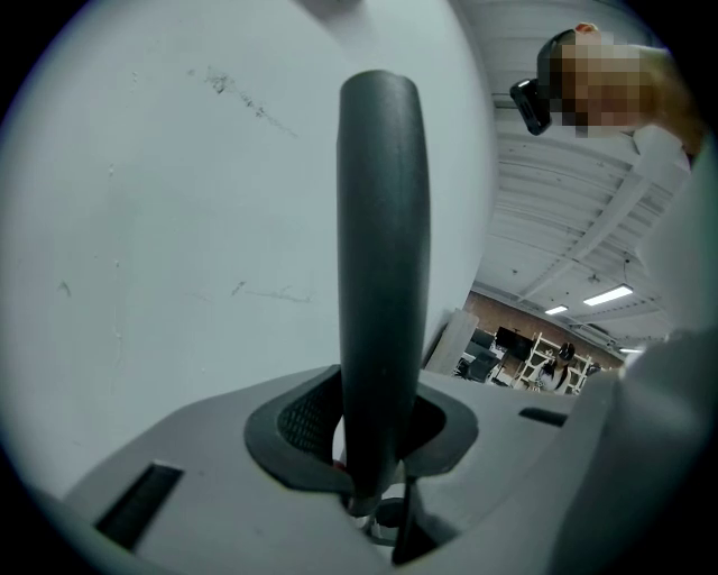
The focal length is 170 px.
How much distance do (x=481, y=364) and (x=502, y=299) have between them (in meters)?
3.85

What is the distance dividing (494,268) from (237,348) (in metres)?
5.11

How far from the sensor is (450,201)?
44.5 centimetres

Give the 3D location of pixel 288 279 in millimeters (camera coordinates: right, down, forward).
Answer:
(-75, -7, 173)

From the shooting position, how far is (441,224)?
0.44 metres

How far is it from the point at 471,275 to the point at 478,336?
8.204ft

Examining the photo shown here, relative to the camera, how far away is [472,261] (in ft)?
3.71

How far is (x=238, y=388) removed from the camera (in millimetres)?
160

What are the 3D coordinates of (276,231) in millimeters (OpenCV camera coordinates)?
(-78, -51, 147)

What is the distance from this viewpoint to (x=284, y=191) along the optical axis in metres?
0.14

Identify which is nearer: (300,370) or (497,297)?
(300,370)

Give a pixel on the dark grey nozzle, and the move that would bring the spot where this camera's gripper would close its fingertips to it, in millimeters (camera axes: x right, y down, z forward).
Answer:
[384,225], offset (-1, -70, -65)

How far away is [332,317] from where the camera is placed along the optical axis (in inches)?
9.51

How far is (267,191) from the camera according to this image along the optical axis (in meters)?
0.13

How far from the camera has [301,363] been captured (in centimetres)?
22.3

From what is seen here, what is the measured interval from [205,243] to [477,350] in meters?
3.98

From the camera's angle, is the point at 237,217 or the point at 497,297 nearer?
the point at 237,217

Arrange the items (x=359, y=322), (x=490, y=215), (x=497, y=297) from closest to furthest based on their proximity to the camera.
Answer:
1. (x=359, y=322)
2. (x=490, y=215)
3. (x=497, y=297)
